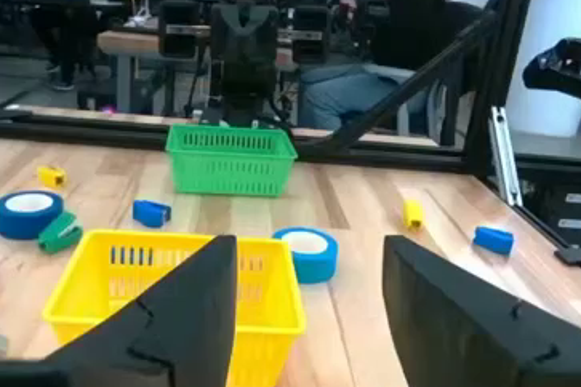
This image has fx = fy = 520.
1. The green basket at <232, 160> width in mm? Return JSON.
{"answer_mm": 140}
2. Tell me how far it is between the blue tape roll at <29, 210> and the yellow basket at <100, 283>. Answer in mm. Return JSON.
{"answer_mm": 167}
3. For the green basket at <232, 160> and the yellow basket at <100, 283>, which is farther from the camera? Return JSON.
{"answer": "green basket"}
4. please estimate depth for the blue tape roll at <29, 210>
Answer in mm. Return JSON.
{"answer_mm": 501}
